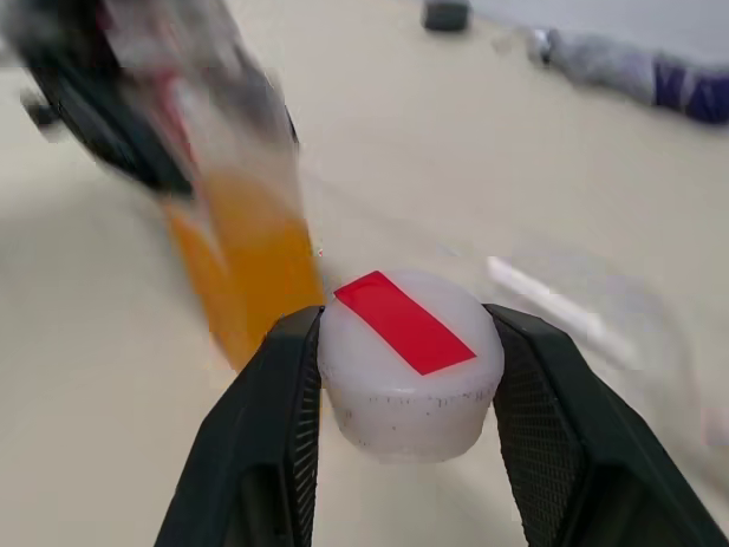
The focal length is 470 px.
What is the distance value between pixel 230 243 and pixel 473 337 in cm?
11.9

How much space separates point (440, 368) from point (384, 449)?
0.059ft

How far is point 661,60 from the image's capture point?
477mm

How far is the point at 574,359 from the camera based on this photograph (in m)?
0.073

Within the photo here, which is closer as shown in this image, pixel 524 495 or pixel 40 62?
pixel 524 495

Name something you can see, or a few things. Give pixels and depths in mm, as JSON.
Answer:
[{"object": "white cap", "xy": [410, 359], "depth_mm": 80}, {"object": "red strip", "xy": [402, 323], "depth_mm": 87}]

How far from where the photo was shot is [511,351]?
0.084m

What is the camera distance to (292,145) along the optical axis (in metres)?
0.189

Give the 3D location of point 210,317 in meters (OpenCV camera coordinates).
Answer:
(-0.076, 0.022, 0.228)

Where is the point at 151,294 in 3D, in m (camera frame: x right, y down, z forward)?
(-0.120, 0.012, 0.259)

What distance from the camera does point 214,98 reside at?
6.11 inches

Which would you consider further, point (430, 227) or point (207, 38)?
point (430, 227)

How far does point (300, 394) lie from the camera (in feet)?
0.221

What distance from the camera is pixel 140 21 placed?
0.148 metres

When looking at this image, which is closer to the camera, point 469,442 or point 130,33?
point 469,442

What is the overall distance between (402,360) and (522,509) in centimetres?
3.1

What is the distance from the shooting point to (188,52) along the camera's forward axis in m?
0.150

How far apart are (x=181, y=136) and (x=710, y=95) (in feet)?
1.690
